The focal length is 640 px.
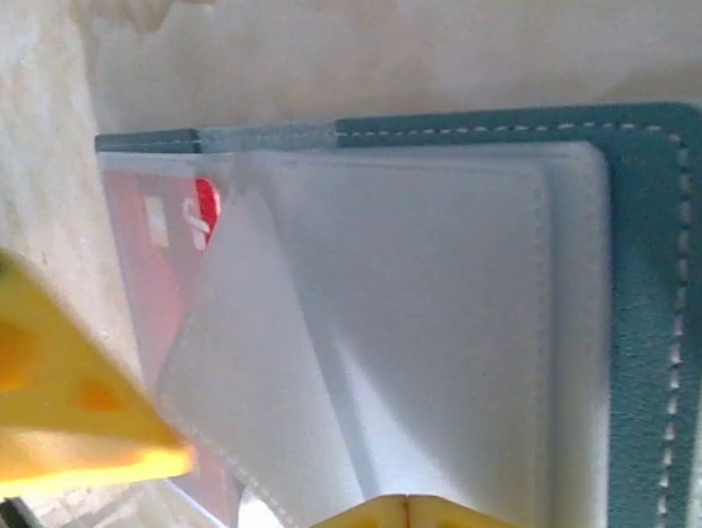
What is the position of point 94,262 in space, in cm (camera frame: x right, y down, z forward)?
(-8.4, 0.0, 21.6)

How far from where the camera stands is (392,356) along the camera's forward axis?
103mm

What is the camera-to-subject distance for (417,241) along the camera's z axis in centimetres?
9.5

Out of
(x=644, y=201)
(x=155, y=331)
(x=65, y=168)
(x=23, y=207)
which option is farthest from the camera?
(x=23, y=207)

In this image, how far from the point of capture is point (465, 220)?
8.7cm

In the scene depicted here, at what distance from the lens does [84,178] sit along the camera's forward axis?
8.08 inches

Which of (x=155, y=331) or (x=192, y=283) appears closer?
(x=192, y=283)

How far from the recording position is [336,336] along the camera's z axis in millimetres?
113

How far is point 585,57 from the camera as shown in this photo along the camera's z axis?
0.235 ft

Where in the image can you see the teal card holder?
(656, 315)

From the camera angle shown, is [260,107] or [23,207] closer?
[260,107]

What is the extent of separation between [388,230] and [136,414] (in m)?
0.049

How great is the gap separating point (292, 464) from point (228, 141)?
68 mm

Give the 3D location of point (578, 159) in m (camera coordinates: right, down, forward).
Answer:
(0.026, -0.012, 0.071)

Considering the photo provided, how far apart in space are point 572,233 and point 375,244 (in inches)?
1.40

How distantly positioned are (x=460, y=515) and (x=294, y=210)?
0.200 ft

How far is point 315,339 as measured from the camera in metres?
0.119

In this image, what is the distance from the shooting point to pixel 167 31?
0.145 metres
